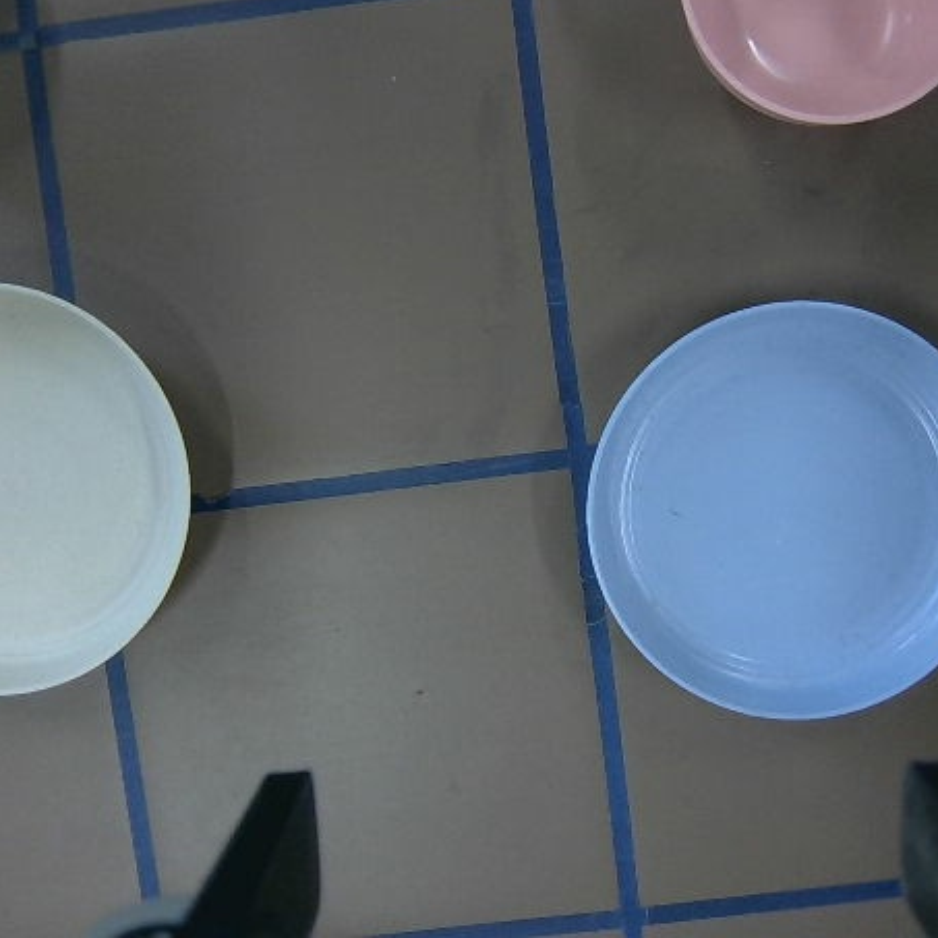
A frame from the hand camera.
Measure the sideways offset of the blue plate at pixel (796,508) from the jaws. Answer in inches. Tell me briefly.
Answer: 4.6 in right.
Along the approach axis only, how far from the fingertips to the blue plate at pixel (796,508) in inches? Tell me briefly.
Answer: The blue plate at pixel (796,508): 12.5 in.
